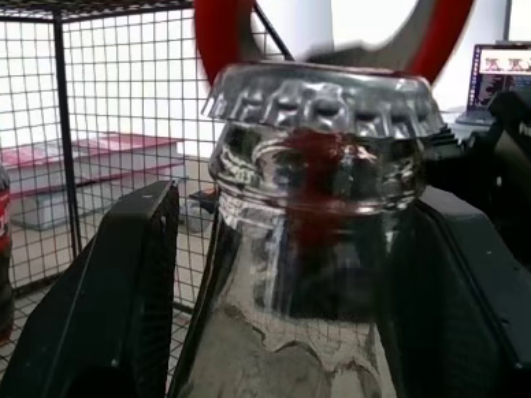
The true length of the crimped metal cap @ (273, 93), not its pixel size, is 1.2 inches.
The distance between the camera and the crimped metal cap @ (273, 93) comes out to 2.8 inches.
